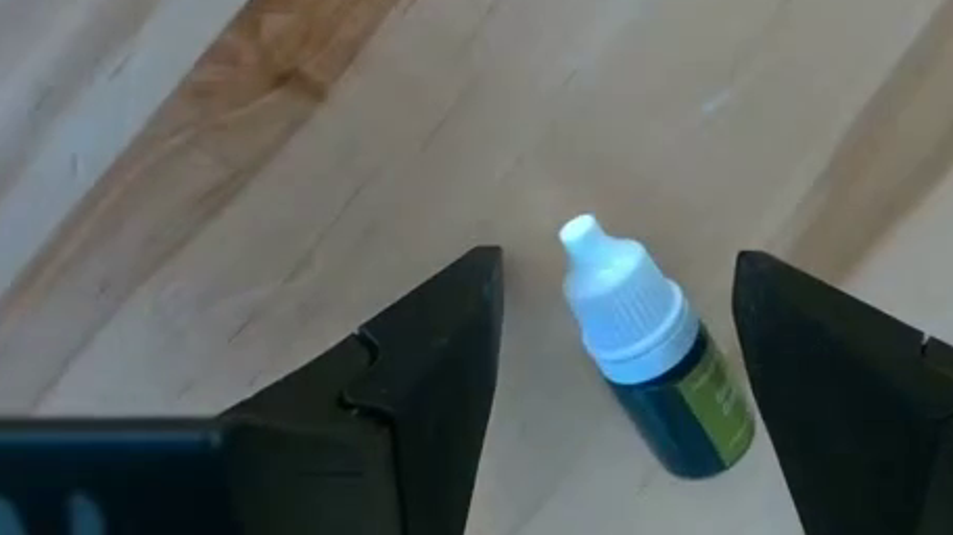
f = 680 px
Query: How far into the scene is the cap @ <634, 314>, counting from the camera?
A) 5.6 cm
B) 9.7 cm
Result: B) 9.7 cm
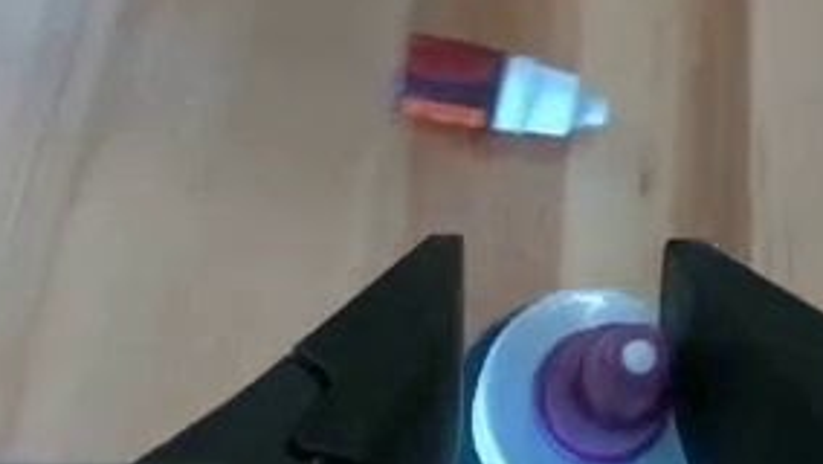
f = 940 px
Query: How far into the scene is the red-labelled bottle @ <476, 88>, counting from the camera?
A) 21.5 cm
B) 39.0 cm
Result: A) 21.5 cm
